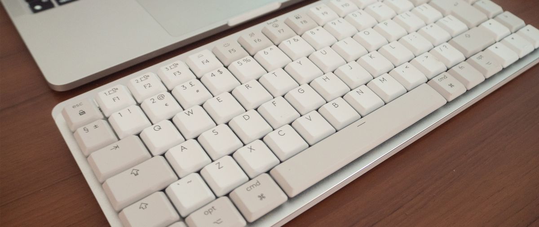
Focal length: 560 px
**Question:** How much is the distance from the white keycap near <138, 181> to the keycap near <355, 144>? Tell me briefly.
**Answer:** That's roughly 4.2 in.

**Question:** Of the two, the spot at <145, 170> and the spot at <121, 2>, which one is farther back? Tell me briefly.
**Answer:** That's the spot at <121, 2>.

**Question:** What's the z-distance of the white keycap near <138, 181> from the camera? Tell me briefly.
**Answer:** It's roughly 10.1 in from the lens.

